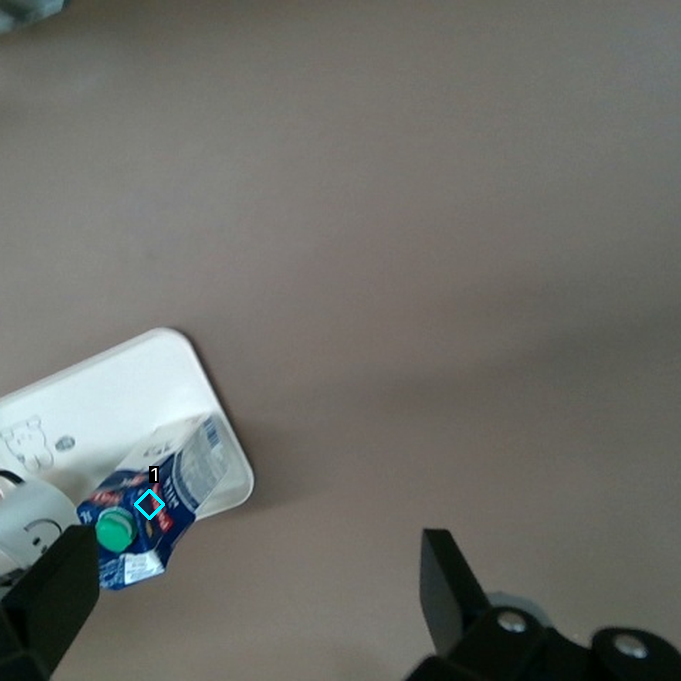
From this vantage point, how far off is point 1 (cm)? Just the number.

45.3

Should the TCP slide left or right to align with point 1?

left

